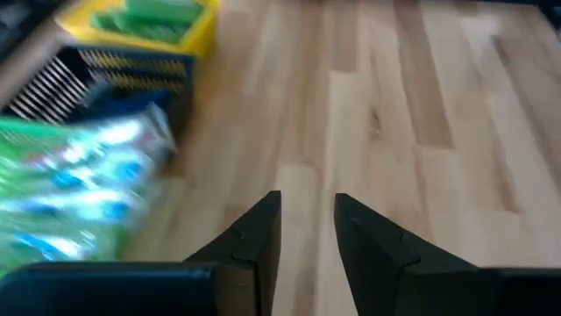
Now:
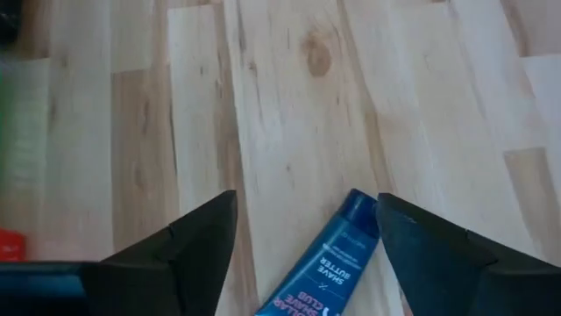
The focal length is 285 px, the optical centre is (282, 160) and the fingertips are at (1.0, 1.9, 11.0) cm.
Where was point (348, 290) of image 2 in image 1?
out of view
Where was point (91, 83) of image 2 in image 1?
[207, 208]
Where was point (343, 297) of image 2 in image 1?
out of view
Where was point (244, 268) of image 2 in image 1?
out of view
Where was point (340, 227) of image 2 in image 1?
out of view
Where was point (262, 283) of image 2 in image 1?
out of view
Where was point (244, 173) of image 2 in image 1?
out of view
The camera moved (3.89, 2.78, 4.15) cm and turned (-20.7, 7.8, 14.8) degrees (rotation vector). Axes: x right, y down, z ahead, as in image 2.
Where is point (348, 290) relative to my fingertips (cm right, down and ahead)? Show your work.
Match in image 1: out of view, so can't triangulate
Depth ≈ 16.4 cm
Right of the camera = (x - centre x) · depth / focal length = (348 - 282) · 16.4 / 285 = 3.8 cm
Down from the camera = (y - centre y) · depth / focal length = (290 - 160) · 16.4 / 285 = 7.5 cm
From the fingertips = (right, down, depth) - fingertips = (3.8, 7.5, 16.4) - (1.0, 1.9, 11.0) = (2.8, 5.6, 5.4) cm
Between the fingers? no
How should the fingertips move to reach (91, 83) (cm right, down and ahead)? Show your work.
Match in image 1: (207, 208)
Lens distortion: small
With the camera's turn undone = (207, 208) rotated by (20.7, -7.8, -14.8) degrees = (167, 128)
Shift in x = 167 - 91 = 76 px
Pixels from centre = 167 - 282 = -115 px
Depth = (focal length · move right - pixels from centre · move ahead) / shift = (285 · 3.89 - (-115) · 4.15) / 76 = (1108.65 - (-477.25)) / 76 = 1585.9 / 76 = 20.9 cm
Right of the camera ≈ -14.2 cm
Down from the camera ≈ -5.7 cm
From the fingertips = (right, down, depth) - fingertips = (-14.2, -5.7, 20.9) - (1.0, 1.9, 11.0) = (-15.2, -7.6, 9.9) cm
Between the fingers? no
